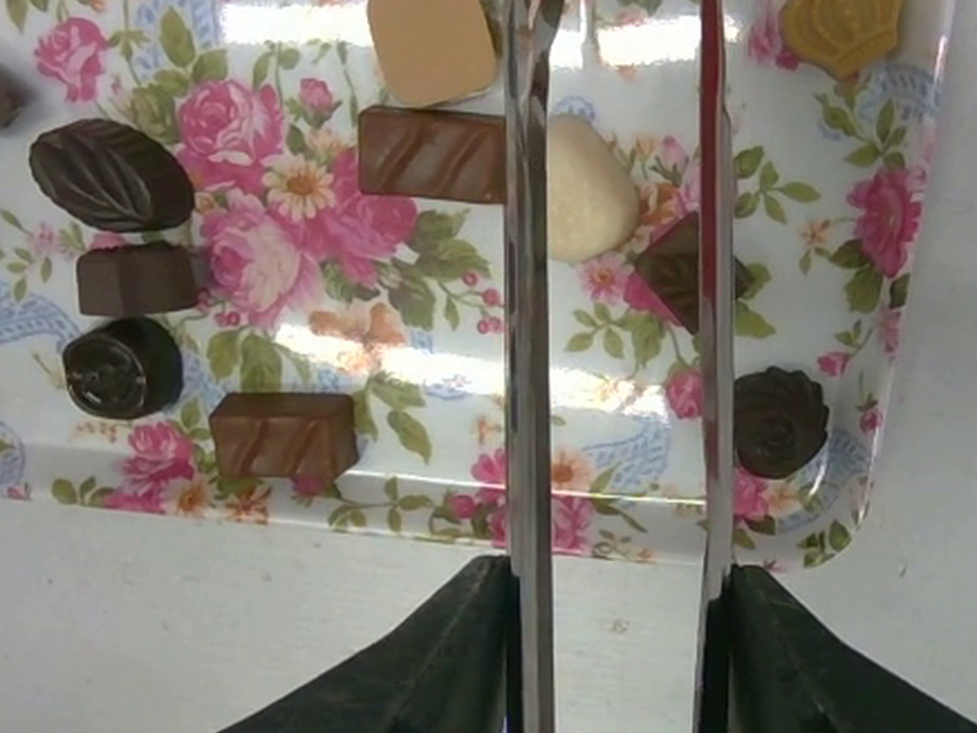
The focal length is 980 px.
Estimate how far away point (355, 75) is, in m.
0.231
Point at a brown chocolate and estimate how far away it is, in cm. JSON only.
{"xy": [426, 149], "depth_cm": 22.2}
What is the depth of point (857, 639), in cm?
27.9
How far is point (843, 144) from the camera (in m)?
0.229
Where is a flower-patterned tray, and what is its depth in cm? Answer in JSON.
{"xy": [182, 30], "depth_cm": 23.0}
